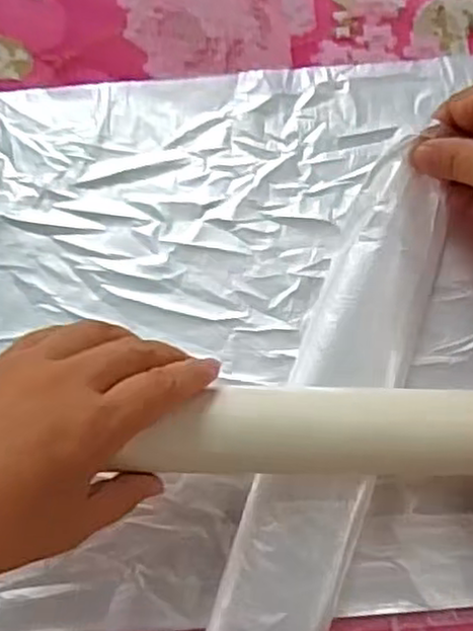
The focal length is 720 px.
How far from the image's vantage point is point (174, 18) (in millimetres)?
433

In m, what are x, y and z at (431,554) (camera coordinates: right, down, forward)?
(0.094, 0.115, 0.329)

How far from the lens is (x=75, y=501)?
0.268 meters

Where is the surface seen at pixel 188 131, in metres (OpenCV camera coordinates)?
(-0.025, -0.100, 0.411)

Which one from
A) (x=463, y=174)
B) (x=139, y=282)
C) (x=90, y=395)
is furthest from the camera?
(x=139, y=282)

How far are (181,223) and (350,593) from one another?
21.0 cm

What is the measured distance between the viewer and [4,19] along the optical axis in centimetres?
44.4

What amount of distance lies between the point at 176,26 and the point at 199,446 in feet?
0.834

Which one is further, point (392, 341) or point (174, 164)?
point (174, 164)

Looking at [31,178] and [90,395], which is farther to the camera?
[31,178]

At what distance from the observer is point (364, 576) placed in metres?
0.329

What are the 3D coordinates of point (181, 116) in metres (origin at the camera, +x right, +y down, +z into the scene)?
(-0.029, -0.109, 0.414)

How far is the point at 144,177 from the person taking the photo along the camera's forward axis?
1.330ft

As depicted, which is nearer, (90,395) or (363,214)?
(90,395)

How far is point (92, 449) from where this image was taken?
26.2cm

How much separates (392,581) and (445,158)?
0.205 m

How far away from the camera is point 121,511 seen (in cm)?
29.9

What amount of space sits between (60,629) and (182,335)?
0.506ft

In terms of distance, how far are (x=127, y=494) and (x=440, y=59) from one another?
0.291m

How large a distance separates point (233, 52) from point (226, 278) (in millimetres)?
135

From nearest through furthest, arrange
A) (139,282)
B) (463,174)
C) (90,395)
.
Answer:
1. (90,395)
2. (463,174)
3. (139,282)

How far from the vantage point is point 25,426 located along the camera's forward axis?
25.4 cm

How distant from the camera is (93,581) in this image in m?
0.344
